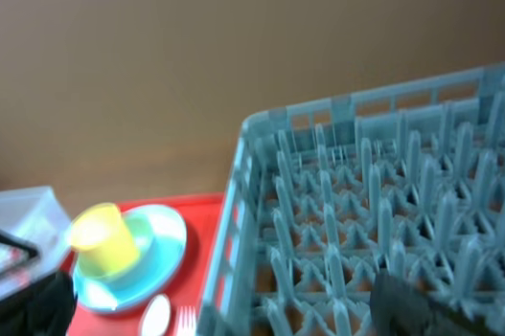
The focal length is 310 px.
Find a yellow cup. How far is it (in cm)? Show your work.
Position in the image: (105, 248)
Edge pixels: (79, 253), (128, 228)
Apparent size = √((128 − 79)² + (253 − 228)²) = 55 px
Actual size ≈ 6.8 cm
Depth = focal length × actual size / apparent size = 310 × 6.8 / 55 = 38.3 cm
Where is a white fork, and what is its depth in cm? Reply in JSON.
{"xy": [187, 317], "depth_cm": 36.4}
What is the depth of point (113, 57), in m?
0.63
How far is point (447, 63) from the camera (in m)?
0.52
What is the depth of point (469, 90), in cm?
41.8
